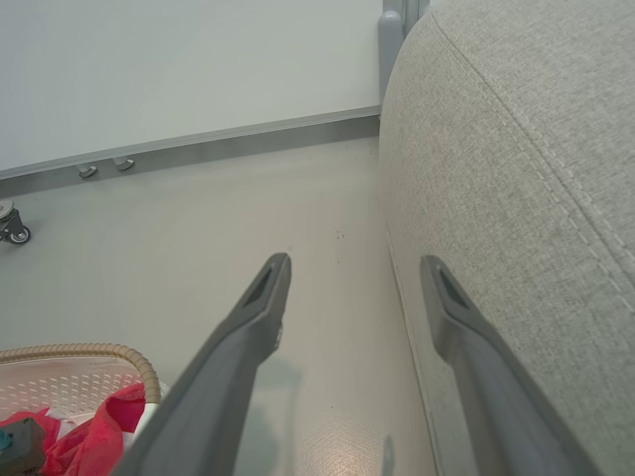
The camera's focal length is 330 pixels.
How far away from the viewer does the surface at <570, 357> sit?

Close to 9.8 centimeters.

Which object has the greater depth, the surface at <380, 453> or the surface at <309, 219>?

The surface at <309, 219> is deeper.

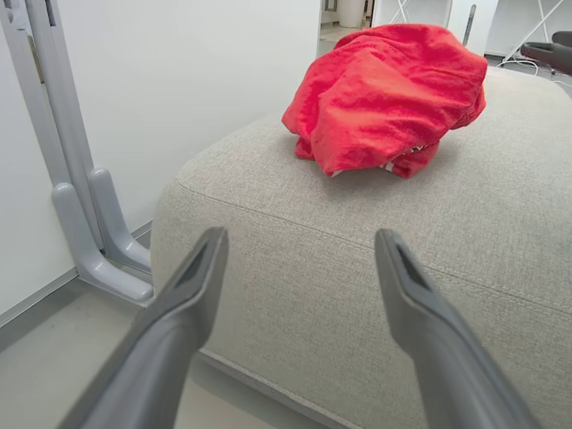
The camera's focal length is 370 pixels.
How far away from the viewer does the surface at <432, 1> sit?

Close to 307.3 centimeters.

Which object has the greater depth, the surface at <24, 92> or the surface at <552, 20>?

The surface at <552, 20> is deeper.

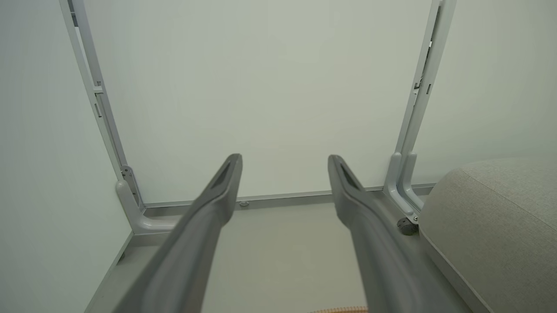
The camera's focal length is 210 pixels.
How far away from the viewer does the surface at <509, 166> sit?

Close to 48.3 centimeters.

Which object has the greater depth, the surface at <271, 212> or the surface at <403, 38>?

The surface at <271, 212> is deeper.

